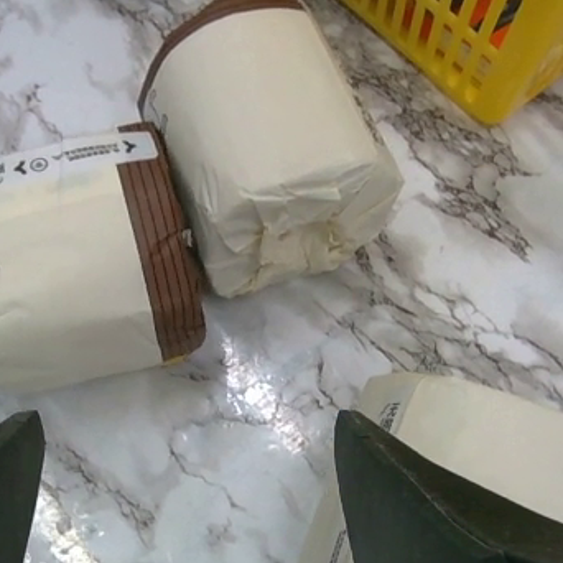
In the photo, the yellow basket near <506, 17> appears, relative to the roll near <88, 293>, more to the right.
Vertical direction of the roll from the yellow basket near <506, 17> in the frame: down
